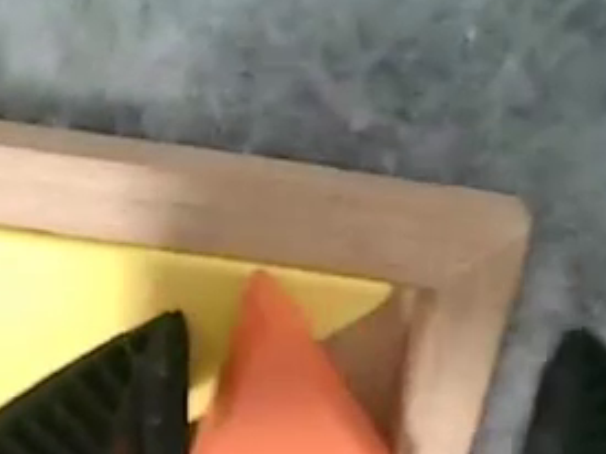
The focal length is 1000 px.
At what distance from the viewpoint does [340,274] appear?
121mm

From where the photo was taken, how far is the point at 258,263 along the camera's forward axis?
0.121m

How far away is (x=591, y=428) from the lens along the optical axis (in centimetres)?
10.8

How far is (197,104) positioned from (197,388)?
3.8cm

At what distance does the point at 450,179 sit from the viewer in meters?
0.124

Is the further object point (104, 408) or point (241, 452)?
point (241, 452)

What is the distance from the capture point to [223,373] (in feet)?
0.421

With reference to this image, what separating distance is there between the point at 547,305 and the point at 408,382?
2.1cm

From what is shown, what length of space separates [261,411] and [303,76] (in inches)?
1.63

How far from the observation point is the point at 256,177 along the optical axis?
0.115 metres

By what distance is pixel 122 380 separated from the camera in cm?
11.3

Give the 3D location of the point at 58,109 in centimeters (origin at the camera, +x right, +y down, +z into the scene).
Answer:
(-3.0, -1.4, 11.9)

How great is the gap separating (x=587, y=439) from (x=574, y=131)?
3.7cm

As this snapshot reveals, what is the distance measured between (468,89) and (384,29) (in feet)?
0.041

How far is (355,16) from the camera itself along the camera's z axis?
0.377 feet

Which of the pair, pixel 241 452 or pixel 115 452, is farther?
pixel 241 452

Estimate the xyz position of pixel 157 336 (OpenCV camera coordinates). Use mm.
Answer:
(-18, 13, 120)

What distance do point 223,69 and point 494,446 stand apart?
0.212 feet

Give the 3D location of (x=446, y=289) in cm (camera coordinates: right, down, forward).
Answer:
(1.7, 0.7, 12.2)

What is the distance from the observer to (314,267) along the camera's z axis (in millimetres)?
121
